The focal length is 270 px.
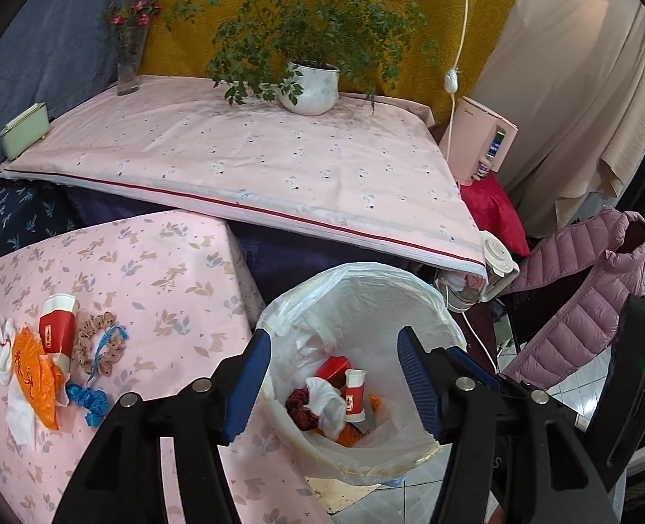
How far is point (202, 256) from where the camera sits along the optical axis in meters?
0.333

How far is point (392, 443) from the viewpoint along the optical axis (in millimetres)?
271

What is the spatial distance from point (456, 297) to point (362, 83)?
0.745 m

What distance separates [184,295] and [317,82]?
56.4 cm

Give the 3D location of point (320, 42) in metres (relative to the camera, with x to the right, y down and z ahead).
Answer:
(-0.013, -0.589, 0.543)

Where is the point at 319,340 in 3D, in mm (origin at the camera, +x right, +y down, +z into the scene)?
(-6, 123, 408)

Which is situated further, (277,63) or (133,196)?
(277,63)

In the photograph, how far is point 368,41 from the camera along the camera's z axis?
20.82 inches

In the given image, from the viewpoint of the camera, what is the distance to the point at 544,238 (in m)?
0.762

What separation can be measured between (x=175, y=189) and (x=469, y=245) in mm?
476

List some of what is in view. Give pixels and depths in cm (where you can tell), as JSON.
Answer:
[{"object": "vase", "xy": [129, 72]}, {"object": "orange wrapper", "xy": [33, 378]}, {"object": "pink cloth", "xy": [266, 162], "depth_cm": 44.2}, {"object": "potted plant", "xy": [310, 87], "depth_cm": 55.7}, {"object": "white bag", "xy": [423, 301], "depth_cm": 33.5}, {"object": "pink jacket", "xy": [585, 301]}]

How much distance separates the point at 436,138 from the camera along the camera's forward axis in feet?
2.436

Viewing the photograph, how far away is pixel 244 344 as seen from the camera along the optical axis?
27.1 cm

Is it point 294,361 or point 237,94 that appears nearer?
point 294,361

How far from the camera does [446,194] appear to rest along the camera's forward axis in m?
0.508

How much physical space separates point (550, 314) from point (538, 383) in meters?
0.197

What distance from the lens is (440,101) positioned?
706 mm

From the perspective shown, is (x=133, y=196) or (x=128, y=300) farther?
(x=133, y=196)
